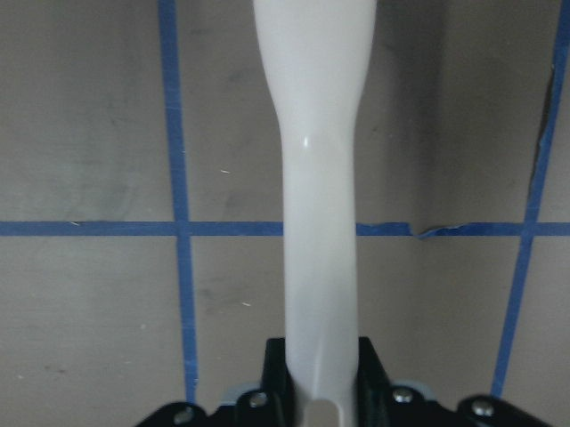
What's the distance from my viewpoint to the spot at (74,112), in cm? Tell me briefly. It's about 24.5 centimeters away.
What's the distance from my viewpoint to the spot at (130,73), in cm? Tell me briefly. It's about 24.1 centimeters away.
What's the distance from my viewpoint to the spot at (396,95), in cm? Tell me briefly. It's about 25.3 centimeters away.
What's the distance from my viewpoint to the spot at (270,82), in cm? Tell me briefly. It's about 13.2 centimeters away.
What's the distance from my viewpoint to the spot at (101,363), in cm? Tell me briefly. It's about 29.8 centimeters away.
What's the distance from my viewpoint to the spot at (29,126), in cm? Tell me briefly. It's about 24.6 centimeters away.
